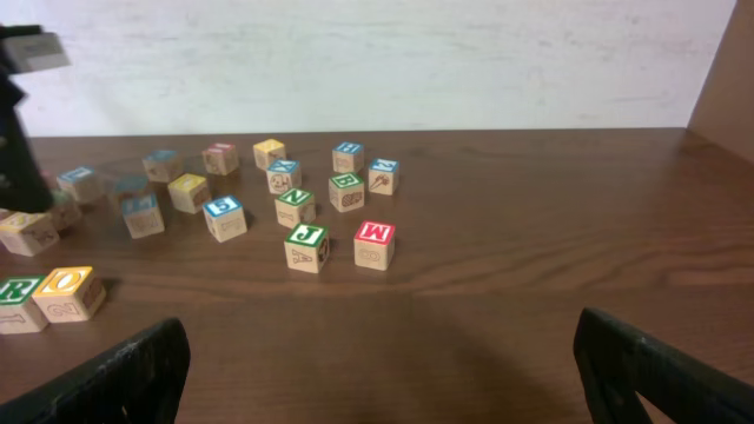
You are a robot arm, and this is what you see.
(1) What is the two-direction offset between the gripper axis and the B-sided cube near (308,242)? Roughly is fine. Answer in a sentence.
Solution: Go 6 cm left and 9 cm down.
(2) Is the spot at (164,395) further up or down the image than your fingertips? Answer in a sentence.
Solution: The spot at (164,395) is further down in the image.
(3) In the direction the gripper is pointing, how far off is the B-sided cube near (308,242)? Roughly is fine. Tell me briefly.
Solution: 21 cm in the pointing direction.
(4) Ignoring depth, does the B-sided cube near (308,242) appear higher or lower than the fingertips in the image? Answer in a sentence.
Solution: The B-sided cube near (308,242) is higher in the image.
